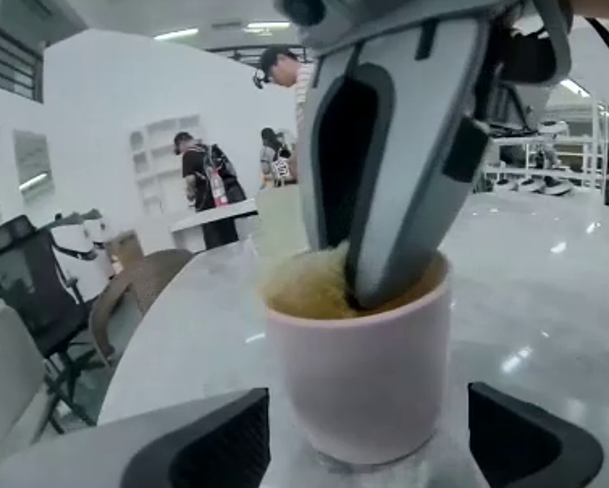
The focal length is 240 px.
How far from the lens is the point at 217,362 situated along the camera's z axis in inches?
7.90

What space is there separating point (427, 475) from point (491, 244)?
1.160 feet

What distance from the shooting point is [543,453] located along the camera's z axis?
22mm

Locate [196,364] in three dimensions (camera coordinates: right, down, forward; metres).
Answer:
(-0.101, 0.103, 0.204)

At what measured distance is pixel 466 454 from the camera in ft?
0.252

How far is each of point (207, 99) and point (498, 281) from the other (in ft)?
12.335

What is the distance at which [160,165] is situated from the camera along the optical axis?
2.993 metres

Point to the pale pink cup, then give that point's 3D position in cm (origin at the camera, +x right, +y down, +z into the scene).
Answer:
(357, 374), at (1.6, 4.3, 7.3)

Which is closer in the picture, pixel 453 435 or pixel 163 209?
pixel 453 435

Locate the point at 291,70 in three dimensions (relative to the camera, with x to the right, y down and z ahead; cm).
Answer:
(-11.1, -92.9, 121.4)

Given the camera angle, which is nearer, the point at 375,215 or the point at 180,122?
the point at 375,215

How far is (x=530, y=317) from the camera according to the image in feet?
0.476

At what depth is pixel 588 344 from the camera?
0.306 ft

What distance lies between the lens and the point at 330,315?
4.21 inches

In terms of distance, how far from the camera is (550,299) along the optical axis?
15.5cm

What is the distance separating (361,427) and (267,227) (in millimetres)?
336

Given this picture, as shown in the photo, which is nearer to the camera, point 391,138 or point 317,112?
point 391,138

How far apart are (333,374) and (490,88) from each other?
5.12 inches
